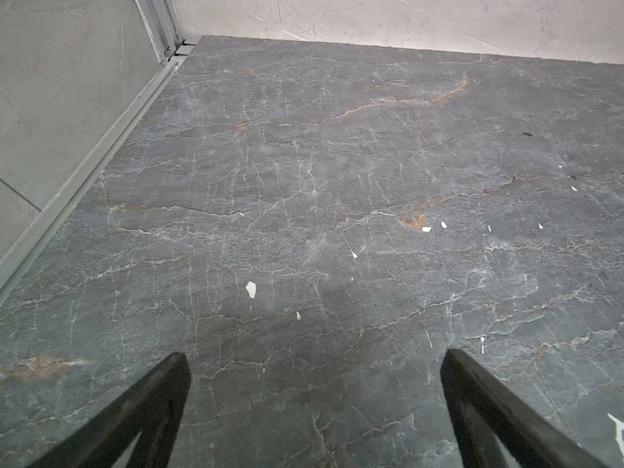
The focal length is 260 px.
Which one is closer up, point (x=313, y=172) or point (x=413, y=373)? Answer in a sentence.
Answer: Comparing point (x=313, y=172) with point (x=413, y=373), the nearer to the camera is point (x=413, y=373).
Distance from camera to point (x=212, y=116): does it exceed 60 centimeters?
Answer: no
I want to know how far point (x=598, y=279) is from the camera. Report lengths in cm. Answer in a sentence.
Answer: In this image, the depth of point (x=598, y=279) is roughly 17.1 centimeters.
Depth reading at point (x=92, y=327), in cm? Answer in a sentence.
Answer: The distance between the camera and point (x=92, y=327) comes out to 15.7 centimeters.
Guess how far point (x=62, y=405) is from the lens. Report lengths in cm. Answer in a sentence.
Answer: Seen from the camera, point (x=62, y=405) lies at a depth of 13.7 centimeters.
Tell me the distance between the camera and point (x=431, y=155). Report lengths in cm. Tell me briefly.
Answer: Point (x=431, y=155) sits 23.2 centimeters from the camera.
